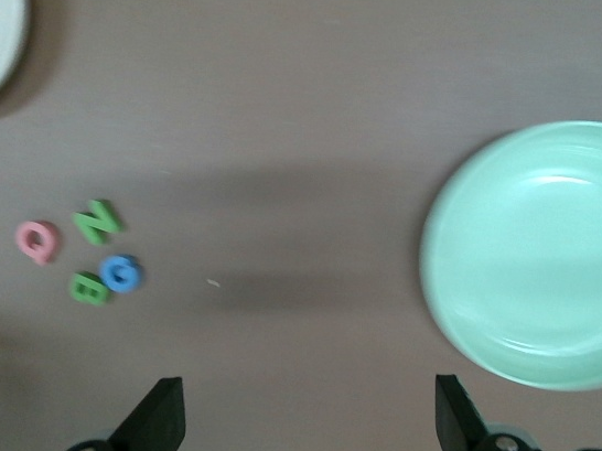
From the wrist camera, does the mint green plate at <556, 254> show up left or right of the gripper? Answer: right
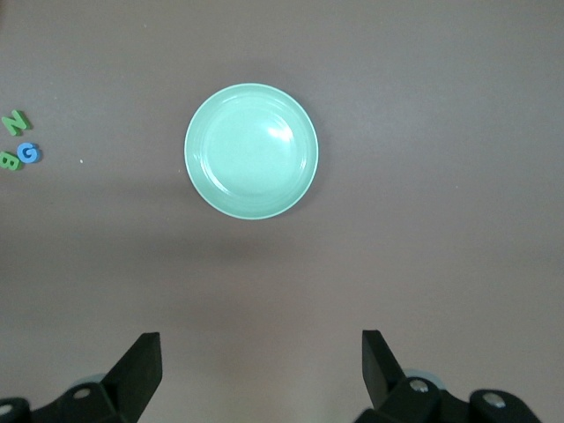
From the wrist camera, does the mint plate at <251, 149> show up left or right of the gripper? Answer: left
